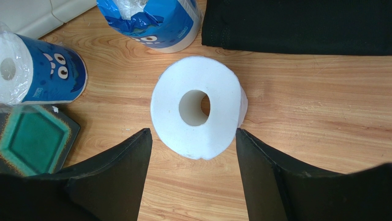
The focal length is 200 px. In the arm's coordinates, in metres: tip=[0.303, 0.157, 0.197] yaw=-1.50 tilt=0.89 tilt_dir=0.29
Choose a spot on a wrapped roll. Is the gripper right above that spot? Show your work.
Wrapped roll: pixel (50, 74)
Spot straight below the gripper: (209, 124)
Gap right in the image: about -0.267 m
Gap up in the image: about 0.073 m
Image right, in the arm's axes = (cos(yaw), sin(yaw)) = (cos(-1.50), sin(-1.50)) = (0.071, -0.997)
Image up, in the arm's axes = (-sin(yaw), cos(yaw)) = (0.997, 0.071)
Move = gap right * image right + gap up * image up = -0.267 * (0.071, -0.997) + 0.073 * (0.997, 0.071) = (0.054, 0.271) m
Target = tip + move = (0.303, 0.157) + (0.054, 0.271) = (0.357, 0.428) m
Distance to move = sqrt(0.054^2 + 0.271^2) = 0.276 m
Lined up (within 0.02 m)? 0.276 >= 0.02, so no
